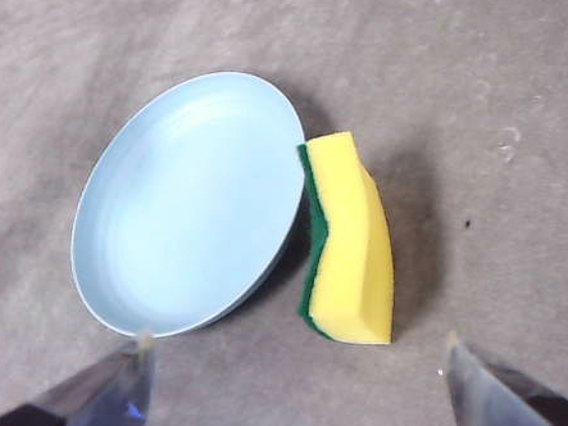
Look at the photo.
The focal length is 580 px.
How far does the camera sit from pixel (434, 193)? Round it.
0.34 m
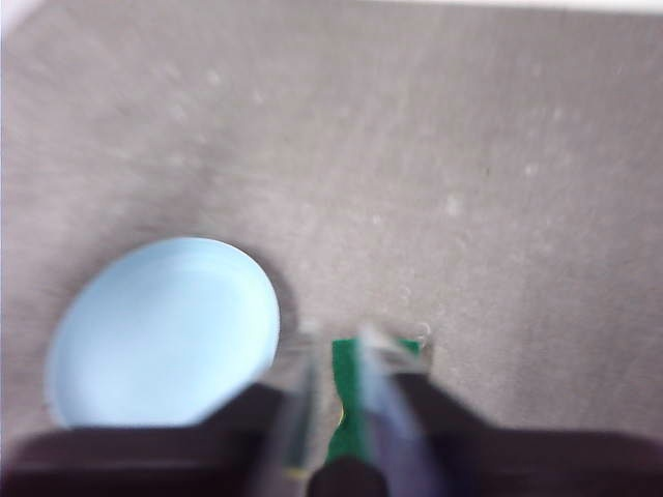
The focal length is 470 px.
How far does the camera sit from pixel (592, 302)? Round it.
0.39 m
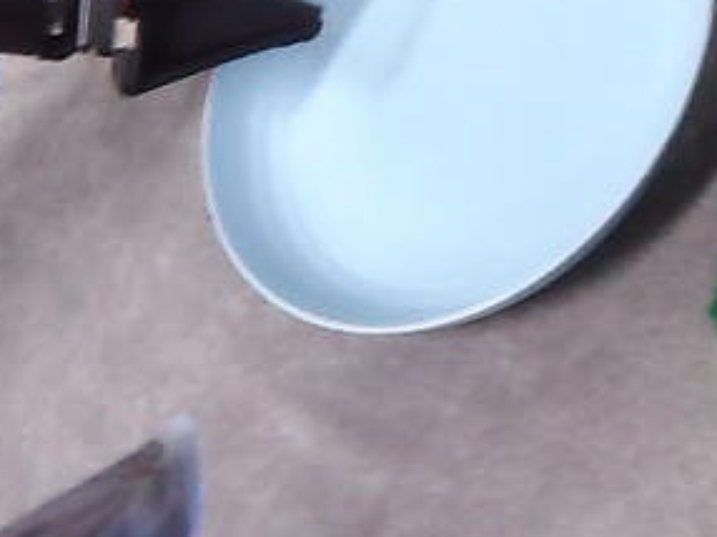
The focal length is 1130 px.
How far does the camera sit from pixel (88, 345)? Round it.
0.47 m
